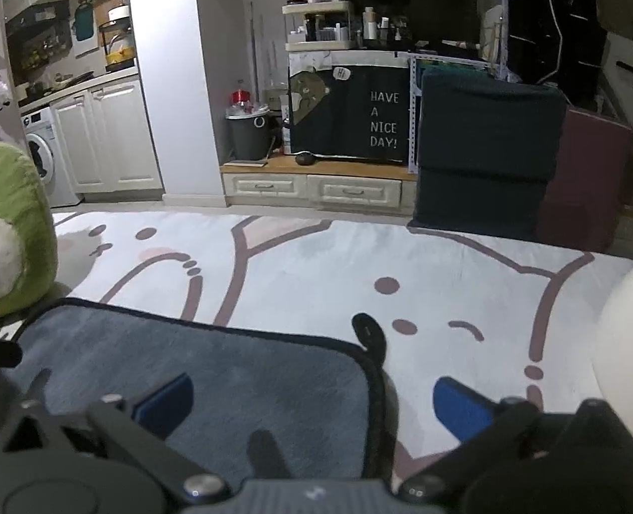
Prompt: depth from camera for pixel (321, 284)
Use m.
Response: 0.288 meters.

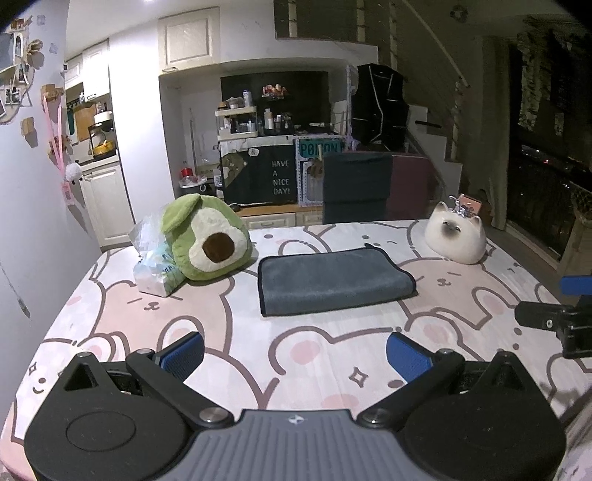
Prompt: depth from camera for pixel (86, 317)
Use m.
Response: 0.465 meters.

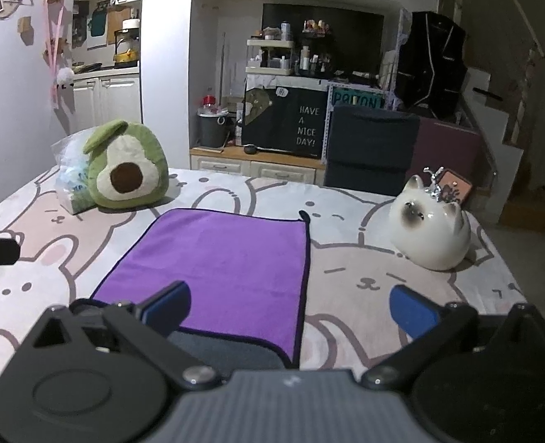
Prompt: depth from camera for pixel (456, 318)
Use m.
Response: 0.074 meters.

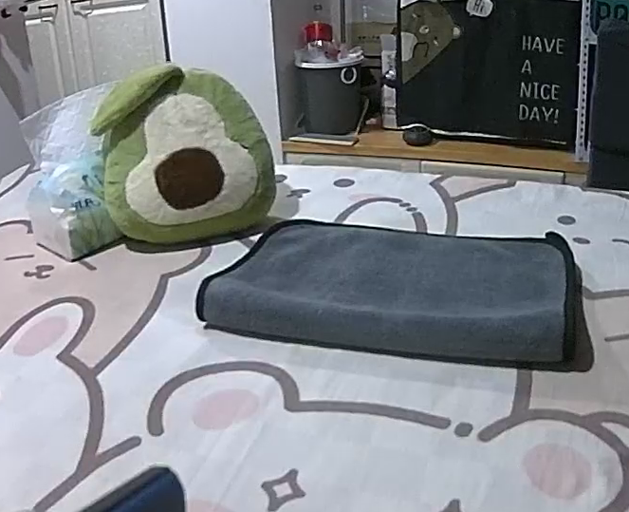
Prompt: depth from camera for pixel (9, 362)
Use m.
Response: 0.554 meters.

